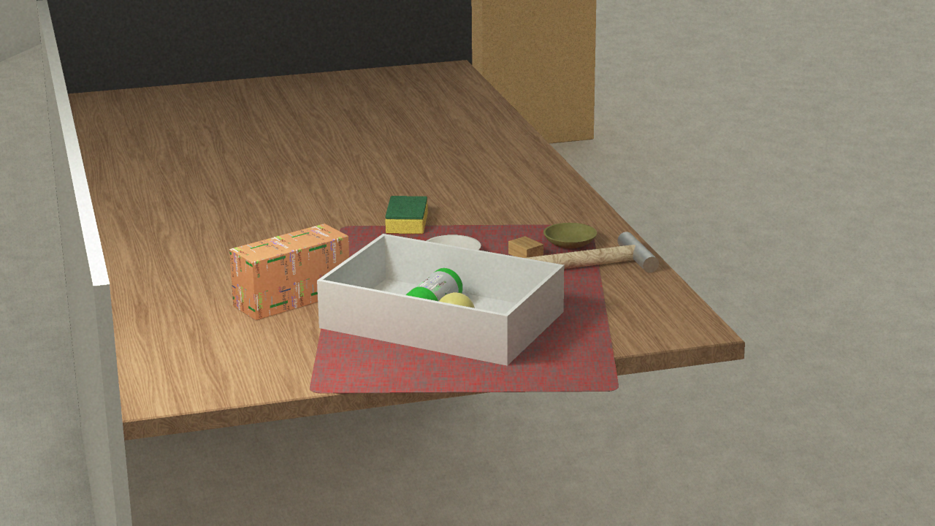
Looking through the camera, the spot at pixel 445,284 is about 261 cm away.
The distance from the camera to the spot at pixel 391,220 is 292 cm.
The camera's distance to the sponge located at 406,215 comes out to 292 cm.
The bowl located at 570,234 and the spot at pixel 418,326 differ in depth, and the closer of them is the spot at pixel 418,326.
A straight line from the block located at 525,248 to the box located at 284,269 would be 41 cm long.
